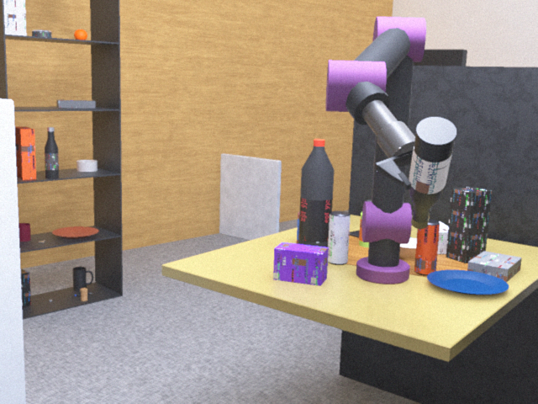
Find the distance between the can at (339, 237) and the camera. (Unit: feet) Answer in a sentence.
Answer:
That's 5.3 feet.
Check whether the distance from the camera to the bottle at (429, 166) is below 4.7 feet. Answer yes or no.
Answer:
Yes
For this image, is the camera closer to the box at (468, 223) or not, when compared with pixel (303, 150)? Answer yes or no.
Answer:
Yes
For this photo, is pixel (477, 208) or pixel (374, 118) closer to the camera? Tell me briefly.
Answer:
Going with pixel (374, 118).
